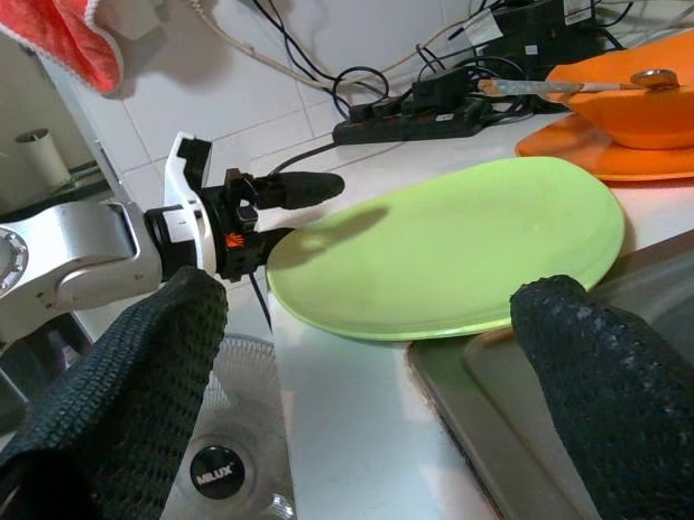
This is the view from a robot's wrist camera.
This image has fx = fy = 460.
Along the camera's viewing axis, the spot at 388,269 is 29.5 cm out.
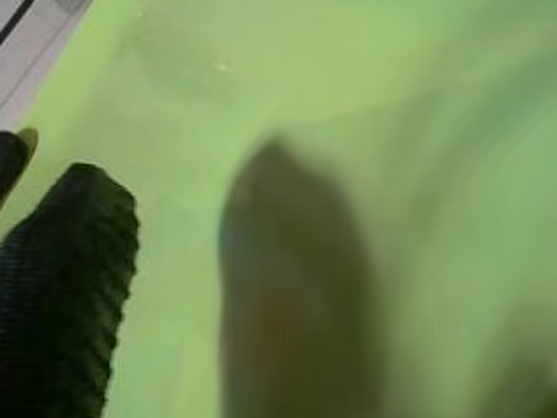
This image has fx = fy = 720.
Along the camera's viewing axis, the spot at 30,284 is 7.0 cm out.
